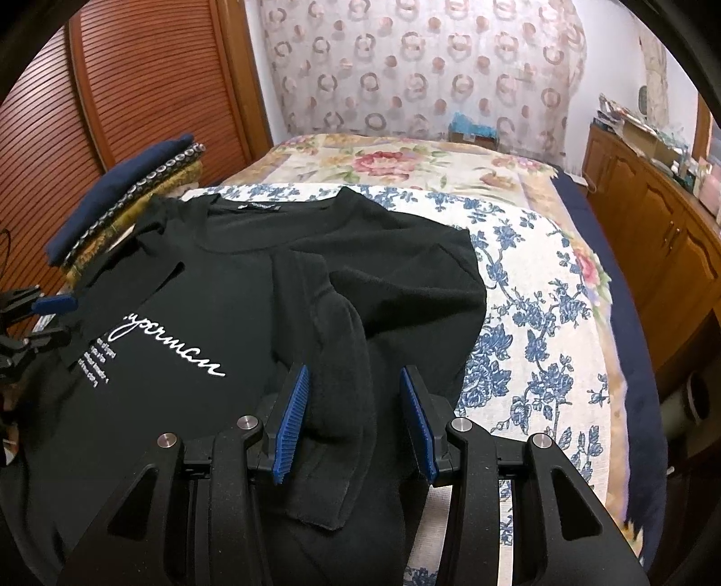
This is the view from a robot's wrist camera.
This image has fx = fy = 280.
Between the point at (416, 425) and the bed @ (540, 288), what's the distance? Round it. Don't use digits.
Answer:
sixteen centimetres
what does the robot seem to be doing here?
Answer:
it looks like it's folding a shirt on the bed.
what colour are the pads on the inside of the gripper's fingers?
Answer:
the pads are blue.
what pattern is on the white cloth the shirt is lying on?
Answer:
blue flowers and leaves
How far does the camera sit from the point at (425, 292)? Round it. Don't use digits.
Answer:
sixteen centimetres
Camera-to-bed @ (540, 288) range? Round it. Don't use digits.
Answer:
eighteen centimetres
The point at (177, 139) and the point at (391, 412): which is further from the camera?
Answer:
the point at (177, 139)
